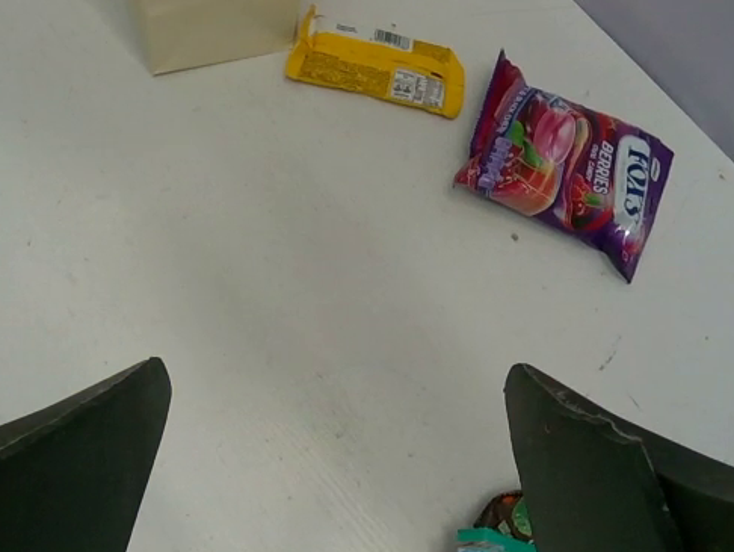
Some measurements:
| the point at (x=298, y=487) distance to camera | 350 millimetres |
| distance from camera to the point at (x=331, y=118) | 458 millimetres |
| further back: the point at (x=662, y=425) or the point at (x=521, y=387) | the point at (x=662, y=425) |
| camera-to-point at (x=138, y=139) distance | 423 millimetres |
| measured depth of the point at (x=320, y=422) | 368 millimetres |
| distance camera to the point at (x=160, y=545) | 325 millimetres |
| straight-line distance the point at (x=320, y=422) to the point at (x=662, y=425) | 240 millimetres |
